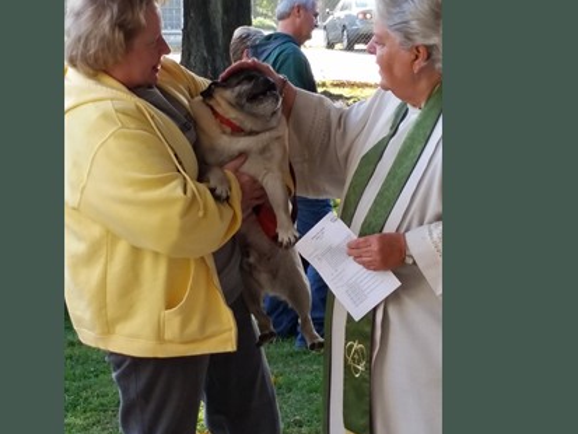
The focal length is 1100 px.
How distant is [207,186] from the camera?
2993 mm

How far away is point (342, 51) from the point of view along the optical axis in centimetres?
327

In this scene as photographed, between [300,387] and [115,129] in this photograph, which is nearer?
[115,129]

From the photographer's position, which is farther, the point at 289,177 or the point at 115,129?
the point at 289,177

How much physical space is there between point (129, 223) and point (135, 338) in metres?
0.32

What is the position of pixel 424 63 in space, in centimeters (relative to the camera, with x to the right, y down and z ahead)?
(37, -42, 299)

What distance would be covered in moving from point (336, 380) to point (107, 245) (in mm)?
879

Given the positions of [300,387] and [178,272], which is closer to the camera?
[178,272]

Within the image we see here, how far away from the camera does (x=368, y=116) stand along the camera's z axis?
333 centimetres

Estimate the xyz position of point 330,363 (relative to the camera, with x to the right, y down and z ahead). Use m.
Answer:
(0.13, 0.44, 3.34)

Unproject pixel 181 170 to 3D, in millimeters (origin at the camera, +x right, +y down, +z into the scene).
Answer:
(-279, -121, 2830)

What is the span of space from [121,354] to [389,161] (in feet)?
3.05

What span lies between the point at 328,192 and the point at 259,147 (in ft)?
1.07

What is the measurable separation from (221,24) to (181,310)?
3.07ft

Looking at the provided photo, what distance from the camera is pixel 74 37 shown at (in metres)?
2.88

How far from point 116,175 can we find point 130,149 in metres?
0.08

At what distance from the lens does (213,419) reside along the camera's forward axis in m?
3.34

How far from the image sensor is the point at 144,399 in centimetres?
297

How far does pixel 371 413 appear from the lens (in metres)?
3.21

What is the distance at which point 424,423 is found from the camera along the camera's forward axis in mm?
3124

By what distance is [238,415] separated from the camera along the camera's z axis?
3322 mm
